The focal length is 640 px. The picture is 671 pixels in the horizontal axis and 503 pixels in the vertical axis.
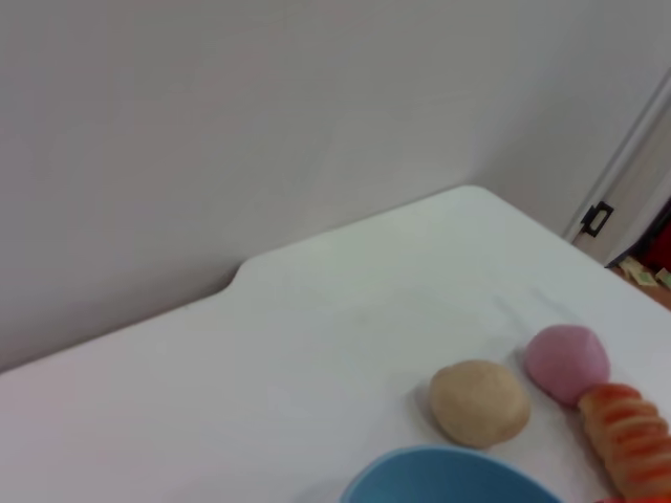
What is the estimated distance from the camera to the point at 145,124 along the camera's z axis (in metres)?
0.358

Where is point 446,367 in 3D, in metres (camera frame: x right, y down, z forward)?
(0.082, 0.079, 0.447)

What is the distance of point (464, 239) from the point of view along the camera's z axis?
0.672 meters

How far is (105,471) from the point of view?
33.9 cm

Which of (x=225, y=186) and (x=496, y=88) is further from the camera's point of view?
(x=496, y=88)

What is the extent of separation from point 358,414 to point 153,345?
0.467 feet

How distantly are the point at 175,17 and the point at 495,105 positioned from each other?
1.477ft

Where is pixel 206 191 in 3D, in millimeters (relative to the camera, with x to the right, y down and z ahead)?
(-83, -43, 432)

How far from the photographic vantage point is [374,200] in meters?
0.629

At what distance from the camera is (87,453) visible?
344mm

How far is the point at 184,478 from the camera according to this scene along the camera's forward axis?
350mm

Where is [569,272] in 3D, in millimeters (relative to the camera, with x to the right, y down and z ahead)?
(257, 20, 686)

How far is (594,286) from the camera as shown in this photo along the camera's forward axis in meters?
0.680

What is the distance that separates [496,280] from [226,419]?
0.334 m

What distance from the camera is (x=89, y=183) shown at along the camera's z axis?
1.172 ft

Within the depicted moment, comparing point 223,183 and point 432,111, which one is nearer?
point 223,183

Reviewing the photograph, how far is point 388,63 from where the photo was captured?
49.3cm

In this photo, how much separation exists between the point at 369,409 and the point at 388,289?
143 millimetres

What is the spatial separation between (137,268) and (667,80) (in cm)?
111.1

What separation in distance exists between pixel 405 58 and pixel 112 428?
343mm

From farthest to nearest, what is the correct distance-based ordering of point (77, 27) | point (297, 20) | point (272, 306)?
point (272, 306) → point (297, 20) → point (77, 27)

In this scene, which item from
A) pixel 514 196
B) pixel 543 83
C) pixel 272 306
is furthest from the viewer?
pixel 514 196

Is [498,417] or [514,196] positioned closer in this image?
[498,417]
